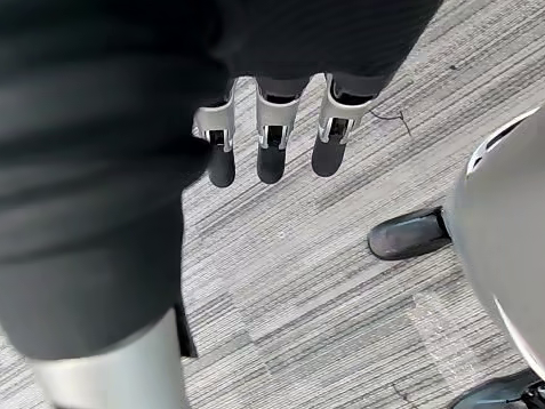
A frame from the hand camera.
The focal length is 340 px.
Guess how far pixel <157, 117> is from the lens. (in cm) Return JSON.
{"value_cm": 4.9}
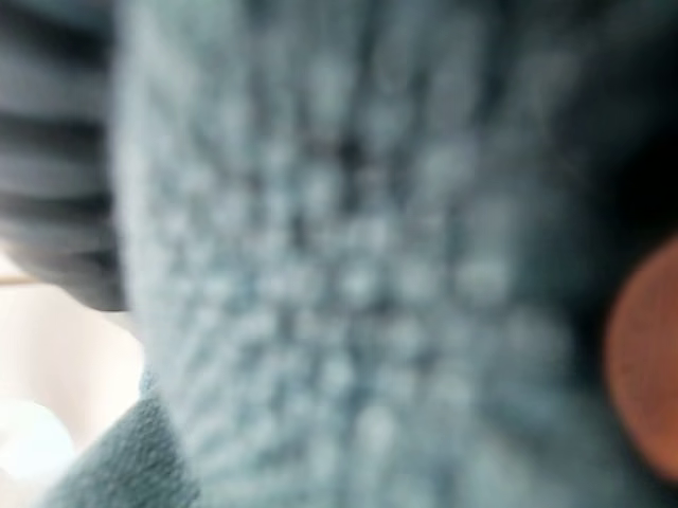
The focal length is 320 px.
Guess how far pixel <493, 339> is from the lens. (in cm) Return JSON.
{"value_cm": 3.5}
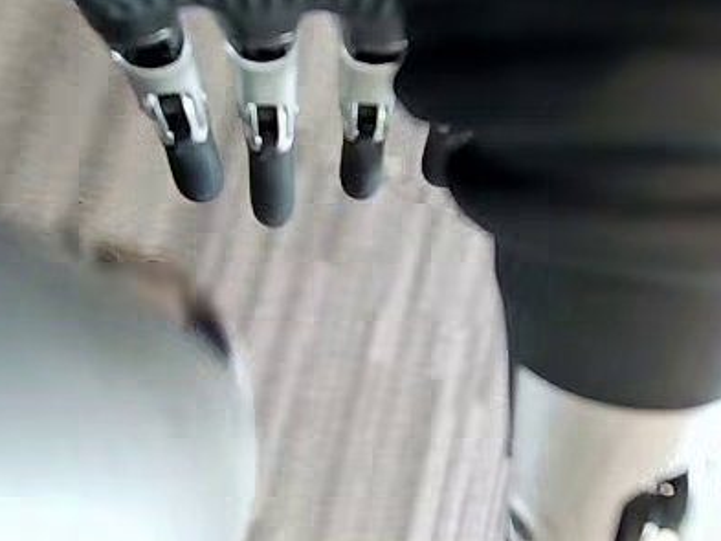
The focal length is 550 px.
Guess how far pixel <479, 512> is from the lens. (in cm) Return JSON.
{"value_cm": 85.0}
